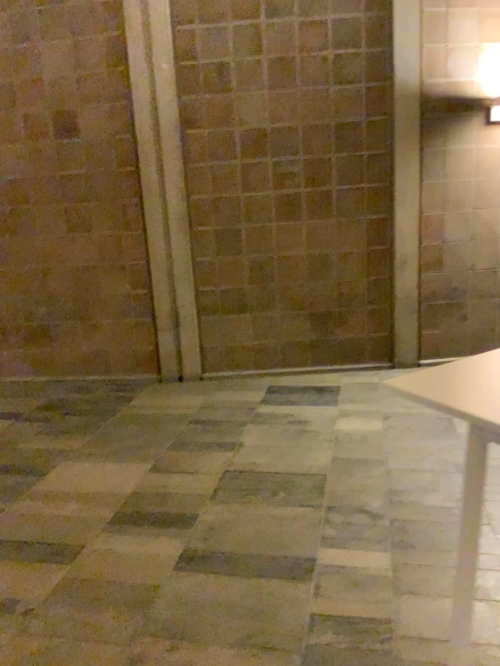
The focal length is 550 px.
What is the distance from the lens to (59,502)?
296cm

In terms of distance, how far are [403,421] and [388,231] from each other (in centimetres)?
168

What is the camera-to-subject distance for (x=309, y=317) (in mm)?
4762

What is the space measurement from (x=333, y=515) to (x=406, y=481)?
51 centimetres

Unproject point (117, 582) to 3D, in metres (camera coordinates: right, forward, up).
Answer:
(-0.54, 2.28, -1.06)

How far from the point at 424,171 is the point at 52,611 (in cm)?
402

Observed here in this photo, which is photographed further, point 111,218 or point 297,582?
point 111,218

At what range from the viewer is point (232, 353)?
4.86m

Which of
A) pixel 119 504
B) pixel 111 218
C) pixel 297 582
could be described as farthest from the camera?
pixel 111 218

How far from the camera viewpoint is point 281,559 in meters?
2.37

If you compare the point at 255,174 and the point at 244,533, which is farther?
the point at 255,174

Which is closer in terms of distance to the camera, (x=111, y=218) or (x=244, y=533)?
(x=244, y=533)

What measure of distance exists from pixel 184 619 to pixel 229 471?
119cm

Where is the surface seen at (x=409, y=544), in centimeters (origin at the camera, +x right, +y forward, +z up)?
(69, 240, -95)

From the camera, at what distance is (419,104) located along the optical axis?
14.5ft

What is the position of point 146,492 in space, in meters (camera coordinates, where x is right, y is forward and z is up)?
(-0.56, 3.02, -0.91)

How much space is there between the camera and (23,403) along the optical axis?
14.8 ft

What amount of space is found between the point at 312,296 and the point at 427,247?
41.0 inches

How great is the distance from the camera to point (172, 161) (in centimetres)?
446

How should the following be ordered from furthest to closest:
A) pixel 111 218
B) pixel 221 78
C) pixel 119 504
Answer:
pixel 111 218 > pixel 221 78 > pixel 119 504

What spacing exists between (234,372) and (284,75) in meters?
2.48

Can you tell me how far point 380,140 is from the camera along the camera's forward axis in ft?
14.6

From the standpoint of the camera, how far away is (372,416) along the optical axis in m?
3.85
